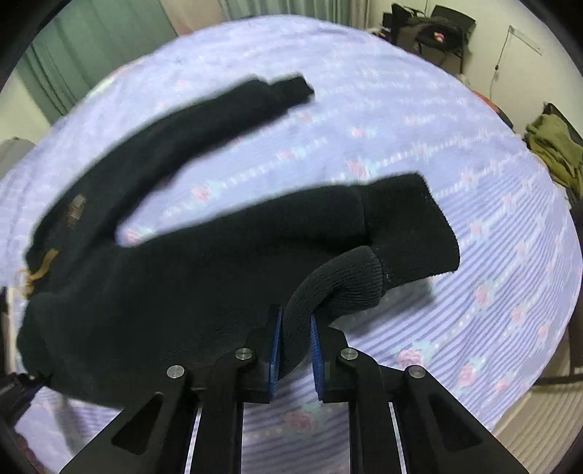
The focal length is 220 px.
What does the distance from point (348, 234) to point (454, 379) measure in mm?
133

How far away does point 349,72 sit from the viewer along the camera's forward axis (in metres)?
0.258

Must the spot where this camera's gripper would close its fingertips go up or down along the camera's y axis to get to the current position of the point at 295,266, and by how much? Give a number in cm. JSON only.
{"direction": "up", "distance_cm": 2.6}

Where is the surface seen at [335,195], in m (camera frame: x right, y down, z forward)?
(0.024, -0.033, 0.132)

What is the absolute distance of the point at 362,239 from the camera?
13.1 centimetres

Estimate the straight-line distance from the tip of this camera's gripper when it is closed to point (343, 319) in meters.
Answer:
0.030

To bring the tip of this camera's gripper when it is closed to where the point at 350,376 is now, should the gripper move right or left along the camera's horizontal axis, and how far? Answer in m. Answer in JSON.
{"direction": "right", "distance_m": 0.017}

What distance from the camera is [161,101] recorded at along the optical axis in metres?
0.270

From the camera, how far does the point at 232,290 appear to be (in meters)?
0.133

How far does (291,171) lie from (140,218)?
154mm

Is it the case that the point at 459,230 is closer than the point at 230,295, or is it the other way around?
the point at 230,295

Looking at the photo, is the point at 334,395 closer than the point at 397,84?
Yes

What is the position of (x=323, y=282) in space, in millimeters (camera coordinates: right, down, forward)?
(13, 15, 103)

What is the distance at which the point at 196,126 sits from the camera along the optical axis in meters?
0.187

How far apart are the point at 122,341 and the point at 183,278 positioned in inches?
3.00

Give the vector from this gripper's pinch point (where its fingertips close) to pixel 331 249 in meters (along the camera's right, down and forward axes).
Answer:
(0.021, -0.037, 0.007)

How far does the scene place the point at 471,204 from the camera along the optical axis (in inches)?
6.35

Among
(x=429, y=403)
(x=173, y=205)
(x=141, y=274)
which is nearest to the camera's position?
(x=429, y=403)

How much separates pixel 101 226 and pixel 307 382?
0.766 ft

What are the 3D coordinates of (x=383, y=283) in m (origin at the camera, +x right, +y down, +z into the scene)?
(0.045, 0.017, 0.108)

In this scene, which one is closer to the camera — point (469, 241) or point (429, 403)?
point (429, 403)

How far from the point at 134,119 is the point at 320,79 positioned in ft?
1.021

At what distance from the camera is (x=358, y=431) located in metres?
0.041

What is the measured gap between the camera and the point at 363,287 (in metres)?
0.104

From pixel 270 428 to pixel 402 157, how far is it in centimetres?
24.5

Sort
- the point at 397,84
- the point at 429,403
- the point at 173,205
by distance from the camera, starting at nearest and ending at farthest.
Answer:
the point at 429,403
the point at 173,205
the point at 397,84

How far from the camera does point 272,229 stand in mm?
137
